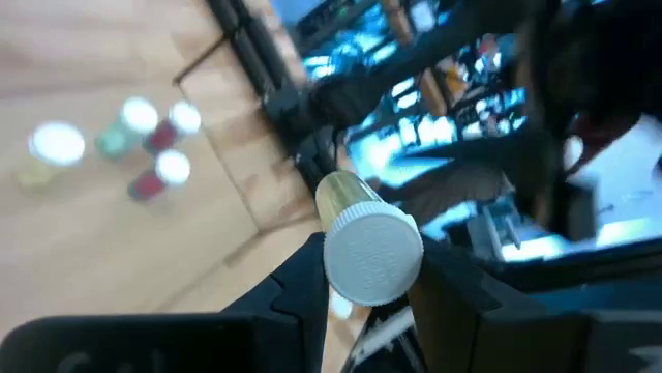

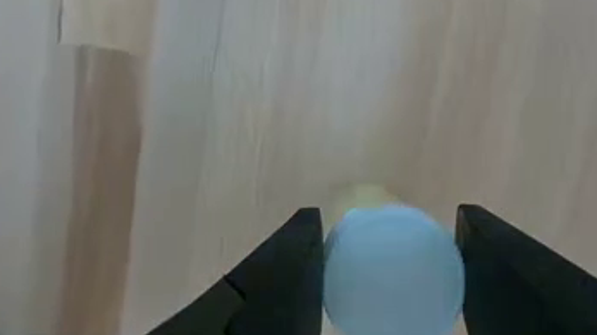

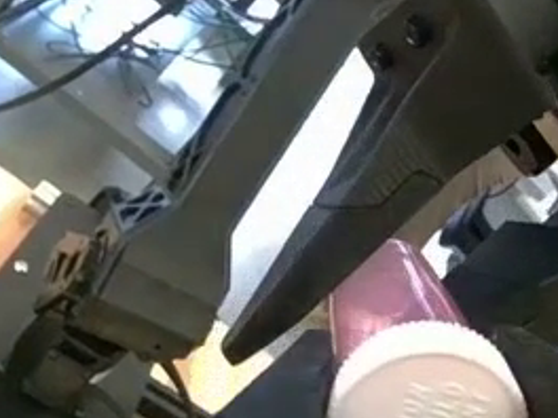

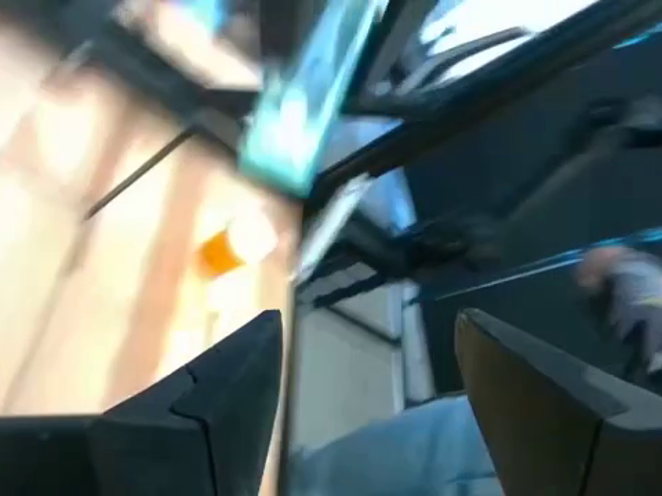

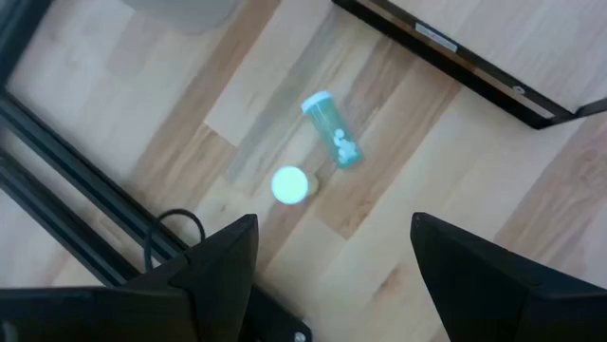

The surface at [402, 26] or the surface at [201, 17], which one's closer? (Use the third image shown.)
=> the surface at [402, 26]
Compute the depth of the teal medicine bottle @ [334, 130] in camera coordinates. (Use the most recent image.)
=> roughly 25.8 centimetres
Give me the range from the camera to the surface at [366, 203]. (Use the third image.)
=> roughly 12.6 centimetres
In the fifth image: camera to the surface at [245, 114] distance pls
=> roughly 28.6 centimetres
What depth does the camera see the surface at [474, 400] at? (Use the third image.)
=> roughly 7.9 centimetres
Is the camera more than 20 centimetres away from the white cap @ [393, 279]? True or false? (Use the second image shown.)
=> false
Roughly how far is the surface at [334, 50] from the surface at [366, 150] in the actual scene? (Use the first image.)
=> roughly 77.8 centimetres
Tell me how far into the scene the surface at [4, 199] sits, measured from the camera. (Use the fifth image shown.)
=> roughly 33.9 centimetres
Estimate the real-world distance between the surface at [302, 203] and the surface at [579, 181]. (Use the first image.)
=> roughly 42.5 centimetres
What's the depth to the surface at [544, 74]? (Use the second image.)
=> roughly 14.5 centimetres
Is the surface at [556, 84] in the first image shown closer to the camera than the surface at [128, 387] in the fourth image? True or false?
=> true
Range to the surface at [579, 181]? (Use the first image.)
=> roughly 17.5 centimetres
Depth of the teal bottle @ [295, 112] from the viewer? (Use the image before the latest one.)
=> roughly 12.1 centimetres
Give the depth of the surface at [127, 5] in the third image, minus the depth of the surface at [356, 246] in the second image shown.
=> 235.6 centimetres
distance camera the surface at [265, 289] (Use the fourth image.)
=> roughly 51.5 centimetres
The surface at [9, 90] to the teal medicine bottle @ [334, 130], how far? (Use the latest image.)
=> roughly 37.0 centimetres
